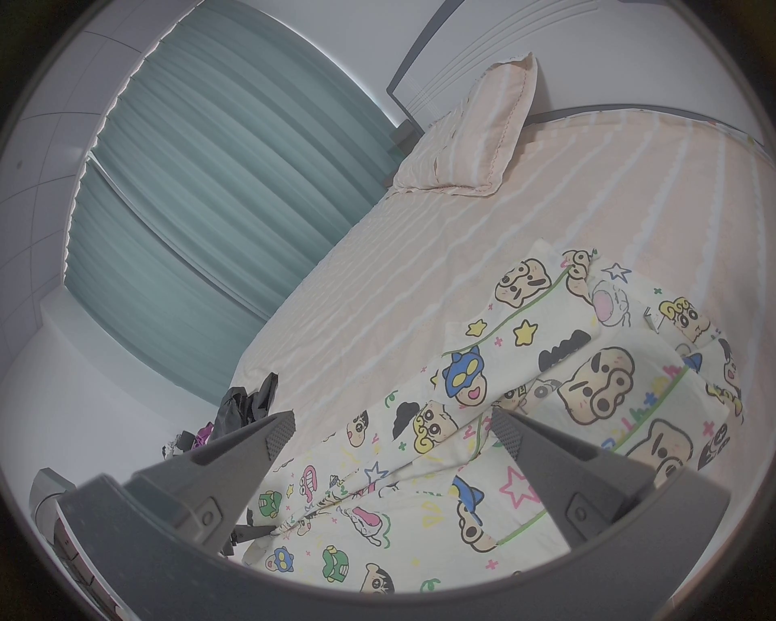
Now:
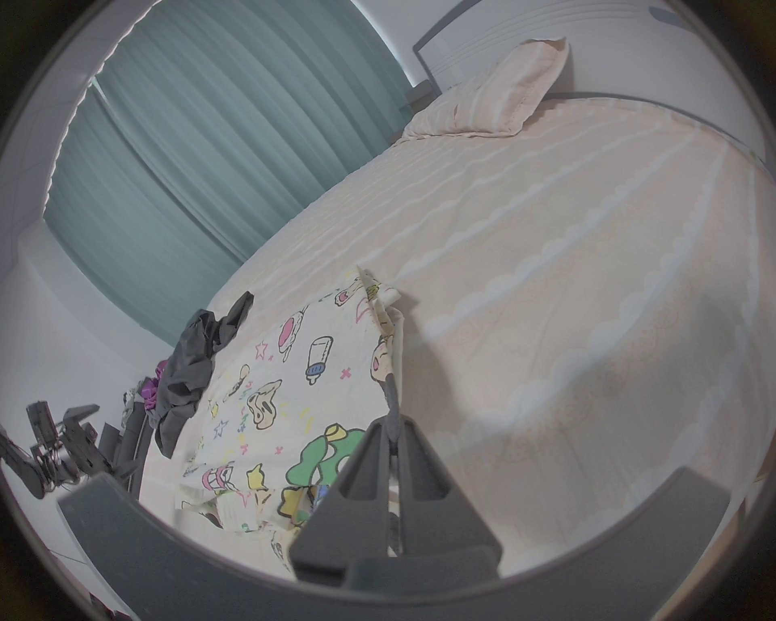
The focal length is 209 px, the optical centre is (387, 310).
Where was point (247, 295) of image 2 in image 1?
[272, 375]
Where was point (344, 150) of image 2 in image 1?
[343, 201]
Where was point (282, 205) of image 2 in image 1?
[293, 262]
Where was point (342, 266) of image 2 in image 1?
[347, 369]
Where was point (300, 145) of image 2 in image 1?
[300, 204]
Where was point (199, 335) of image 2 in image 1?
[235, 414]
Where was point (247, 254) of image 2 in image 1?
[265, 312]
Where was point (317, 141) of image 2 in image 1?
[315, 197]
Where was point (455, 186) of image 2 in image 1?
[438, 282]
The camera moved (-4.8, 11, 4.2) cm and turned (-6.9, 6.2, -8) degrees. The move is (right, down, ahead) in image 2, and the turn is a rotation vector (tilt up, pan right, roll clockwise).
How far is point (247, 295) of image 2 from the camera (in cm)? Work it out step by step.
Match in image 1: (272, 375)
Lens distortion: too large to triangulate
Estimated depth ~ 46.9 cm
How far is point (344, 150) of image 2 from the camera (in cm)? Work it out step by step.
Match in image 1: (343, 201)
Lens distortion: too large to triangulate
Estimated depth ~ 118.3 cm
